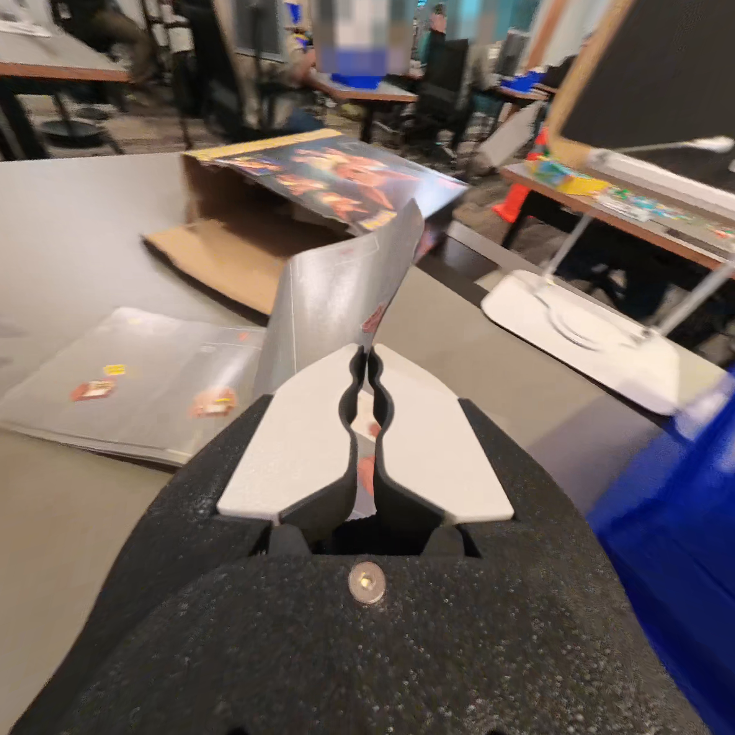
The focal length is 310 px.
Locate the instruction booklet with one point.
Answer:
(131, 381)

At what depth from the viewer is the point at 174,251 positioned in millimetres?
346

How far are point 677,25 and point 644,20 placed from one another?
2.7 cm

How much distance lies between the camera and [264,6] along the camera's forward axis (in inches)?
52.15

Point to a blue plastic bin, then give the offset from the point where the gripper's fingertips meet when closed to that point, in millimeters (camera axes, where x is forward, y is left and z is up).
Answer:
[676, 517], offset (-27, -118, -65)

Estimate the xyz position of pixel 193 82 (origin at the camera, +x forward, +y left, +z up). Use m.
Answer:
(3.043, 1.717, 2.809)

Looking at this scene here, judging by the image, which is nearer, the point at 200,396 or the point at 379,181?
the point at 200,396

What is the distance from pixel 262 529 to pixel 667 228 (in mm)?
1774

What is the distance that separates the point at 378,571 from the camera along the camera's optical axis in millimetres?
52

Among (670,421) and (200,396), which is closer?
(200,396)

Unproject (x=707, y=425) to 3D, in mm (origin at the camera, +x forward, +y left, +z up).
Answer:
(168, -185, -32)

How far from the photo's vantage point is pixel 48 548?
0.164 m

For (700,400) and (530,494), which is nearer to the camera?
(530,494)

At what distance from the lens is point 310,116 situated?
6.760ft

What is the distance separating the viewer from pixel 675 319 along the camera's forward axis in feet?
1.166

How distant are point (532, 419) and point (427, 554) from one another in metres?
0.267

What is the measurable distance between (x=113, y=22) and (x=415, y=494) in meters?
4.535

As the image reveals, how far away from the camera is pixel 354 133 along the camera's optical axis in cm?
389.1

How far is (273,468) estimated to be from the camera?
2.85 inches
